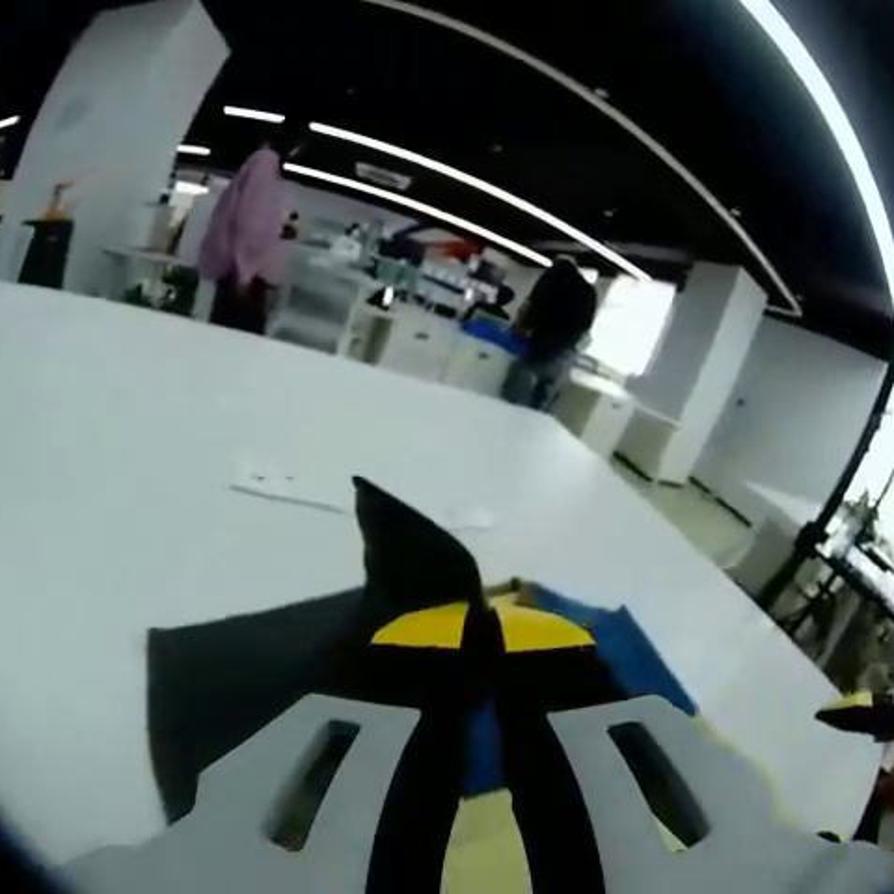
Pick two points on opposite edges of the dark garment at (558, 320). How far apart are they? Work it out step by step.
True size ≈ 40.5 cm
Edges: (531, 293), (578, 339)
Size in the image = √((578 - 531)² + (339 - 293)²) = 66 px
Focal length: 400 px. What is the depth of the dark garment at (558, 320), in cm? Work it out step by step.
Depth = focal length × true size / size in the image = 400 × 40.5 / 66 = 245.5 cm
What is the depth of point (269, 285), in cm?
142.7
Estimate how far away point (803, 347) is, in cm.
341.2
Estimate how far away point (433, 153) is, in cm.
382.1
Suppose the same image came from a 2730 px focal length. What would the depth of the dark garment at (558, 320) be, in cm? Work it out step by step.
Depth = focal length × true size / size in the image = 2730 × 40.5 / 66 = 1675.2 cm
